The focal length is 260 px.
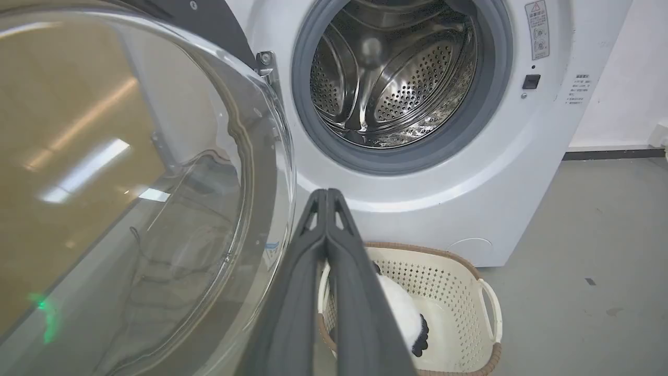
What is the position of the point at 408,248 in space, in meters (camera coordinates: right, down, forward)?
(0.165, 0.146, 0.551)

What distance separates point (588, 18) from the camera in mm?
315

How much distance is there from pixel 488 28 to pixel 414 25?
28.8 cm

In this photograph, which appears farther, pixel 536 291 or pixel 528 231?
pixel 528 231

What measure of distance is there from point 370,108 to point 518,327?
66.9cm

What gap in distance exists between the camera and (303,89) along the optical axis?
1.328 feet

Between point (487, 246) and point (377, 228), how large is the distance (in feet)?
0.877

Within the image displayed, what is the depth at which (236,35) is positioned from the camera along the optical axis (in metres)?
0.282

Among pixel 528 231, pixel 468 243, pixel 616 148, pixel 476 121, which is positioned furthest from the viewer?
pixel 616 148

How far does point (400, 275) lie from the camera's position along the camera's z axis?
1.938ft

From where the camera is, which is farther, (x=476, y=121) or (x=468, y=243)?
(x=468, y=243)

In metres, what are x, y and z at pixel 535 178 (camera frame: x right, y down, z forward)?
(0.382, -0.004, 0.468)

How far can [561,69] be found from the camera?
363 millimetres

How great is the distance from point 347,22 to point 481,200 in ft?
1.798

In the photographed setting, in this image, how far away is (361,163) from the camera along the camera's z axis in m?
0.486

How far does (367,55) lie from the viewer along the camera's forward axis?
71.5 cm

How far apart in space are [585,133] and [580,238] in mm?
507

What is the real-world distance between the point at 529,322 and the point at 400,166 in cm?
46.6

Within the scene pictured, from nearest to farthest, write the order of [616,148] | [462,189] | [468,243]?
[462,189], [468,243], [616,148]

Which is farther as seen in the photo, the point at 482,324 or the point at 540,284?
the point at 540,284

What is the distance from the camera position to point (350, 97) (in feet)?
2.567

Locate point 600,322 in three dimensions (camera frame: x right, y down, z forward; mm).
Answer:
(597, 315, 524)

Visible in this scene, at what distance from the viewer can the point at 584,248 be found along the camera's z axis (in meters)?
0.685
